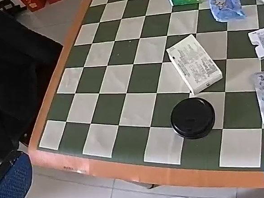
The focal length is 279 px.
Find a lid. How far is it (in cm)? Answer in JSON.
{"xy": [192, 117], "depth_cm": 54.5}
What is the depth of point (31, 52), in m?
1.237
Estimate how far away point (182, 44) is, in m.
0.661
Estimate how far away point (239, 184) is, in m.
0.472
